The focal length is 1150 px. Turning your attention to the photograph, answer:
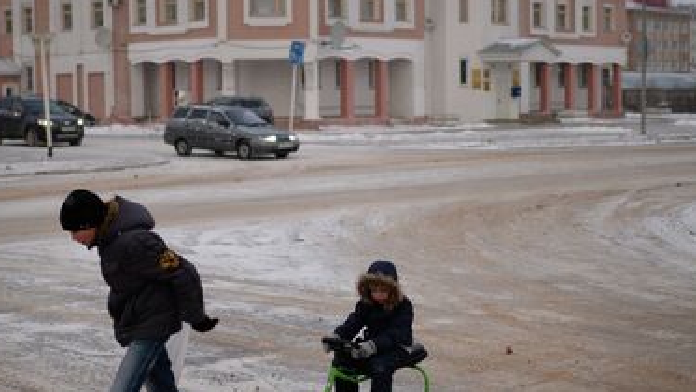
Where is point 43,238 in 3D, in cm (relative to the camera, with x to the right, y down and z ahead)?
(-438, 60, 1665)

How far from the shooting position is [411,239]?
53.7 ft

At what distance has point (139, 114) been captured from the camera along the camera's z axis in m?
63.4

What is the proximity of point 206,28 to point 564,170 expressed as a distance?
33320 mm

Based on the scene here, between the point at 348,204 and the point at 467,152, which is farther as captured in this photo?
the point at 467,152

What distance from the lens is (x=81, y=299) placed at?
11.9m

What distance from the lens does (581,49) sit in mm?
69889

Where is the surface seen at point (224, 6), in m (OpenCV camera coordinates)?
(-6.03, -9.29, 56.39)

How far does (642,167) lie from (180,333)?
77.7 feet

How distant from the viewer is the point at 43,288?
12552mm

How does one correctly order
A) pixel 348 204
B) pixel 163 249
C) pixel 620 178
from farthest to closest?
pixel 620 178 → pixel 348 204 → pixel 163 249

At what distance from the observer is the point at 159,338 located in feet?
20.3

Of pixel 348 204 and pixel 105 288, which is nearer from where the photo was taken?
pixel 105 288

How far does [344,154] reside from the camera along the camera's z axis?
3619cm

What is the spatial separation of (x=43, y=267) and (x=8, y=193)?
34.9ft

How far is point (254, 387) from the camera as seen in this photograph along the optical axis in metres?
8.40

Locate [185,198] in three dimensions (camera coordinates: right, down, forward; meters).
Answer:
(-3.13, 0.05, 22.23)

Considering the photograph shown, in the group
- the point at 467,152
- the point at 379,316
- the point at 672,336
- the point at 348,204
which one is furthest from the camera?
the point at 467,152

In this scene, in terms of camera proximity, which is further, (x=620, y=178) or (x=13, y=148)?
(x=13, y=148)

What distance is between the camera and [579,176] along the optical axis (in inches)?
1025

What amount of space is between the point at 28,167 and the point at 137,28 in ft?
109

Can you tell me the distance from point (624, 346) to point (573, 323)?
102 centimetres

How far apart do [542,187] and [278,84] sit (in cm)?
3620
